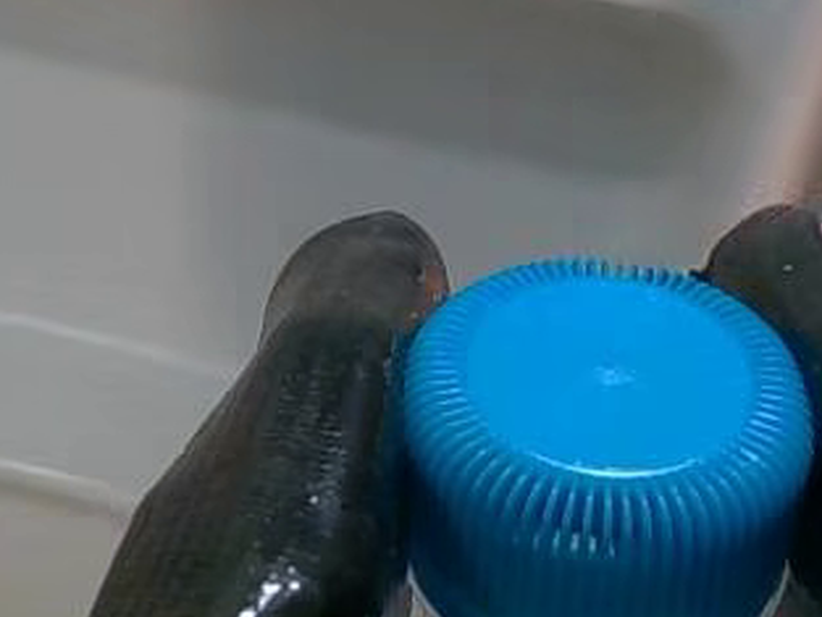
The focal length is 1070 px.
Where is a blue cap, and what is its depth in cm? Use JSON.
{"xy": [607, 418], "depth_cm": 7.0}
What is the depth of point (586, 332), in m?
0.078
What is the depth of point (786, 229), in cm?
9.3
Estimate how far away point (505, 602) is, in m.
0.069
